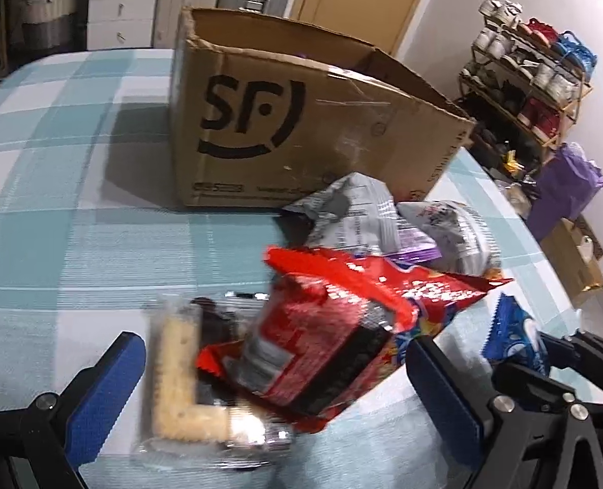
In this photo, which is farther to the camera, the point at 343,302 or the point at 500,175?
the point at 500,175

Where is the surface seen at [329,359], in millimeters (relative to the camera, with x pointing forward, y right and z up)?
(113, 11, -43)

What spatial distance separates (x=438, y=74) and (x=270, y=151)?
2.570 metres

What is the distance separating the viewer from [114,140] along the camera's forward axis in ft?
0.801

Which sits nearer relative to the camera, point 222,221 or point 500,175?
point 222,221

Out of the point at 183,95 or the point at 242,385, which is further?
the point at 183,95

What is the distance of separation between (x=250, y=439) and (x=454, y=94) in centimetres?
254.0

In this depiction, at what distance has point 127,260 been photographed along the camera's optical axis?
0.178 m

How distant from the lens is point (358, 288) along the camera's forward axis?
0.117 m

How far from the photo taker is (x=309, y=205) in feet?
0.723

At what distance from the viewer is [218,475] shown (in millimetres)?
121

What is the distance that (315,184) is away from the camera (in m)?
0.226

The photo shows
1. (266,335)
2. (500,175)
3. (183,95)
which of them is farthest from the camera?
(500,175)

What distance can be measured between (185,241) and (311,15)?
2.475 meters

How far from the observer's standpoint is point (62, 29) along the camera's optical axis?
1065 mm

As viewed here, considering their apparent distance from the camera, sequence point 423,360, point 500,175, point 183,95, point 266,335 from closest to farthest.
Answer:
1. point 423,360
2. point 266,335
3. point 183,95
4. point 500,175

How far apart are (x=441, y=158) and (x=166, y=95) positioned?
30.9 cm

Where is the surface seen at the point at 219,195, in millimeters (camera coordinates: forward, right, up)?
(210, -57, 34)

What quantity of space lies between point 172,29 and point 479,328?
1.920m

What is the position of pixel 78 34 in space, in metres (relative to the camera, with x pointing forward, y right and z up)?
(1.183, -1.290, 1.274)

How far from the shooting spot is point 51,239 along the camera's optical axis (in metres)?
0.164

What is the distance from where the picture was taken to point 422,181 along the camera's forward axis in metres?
0.255

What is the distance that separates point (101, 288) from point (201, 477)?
0.122 metres
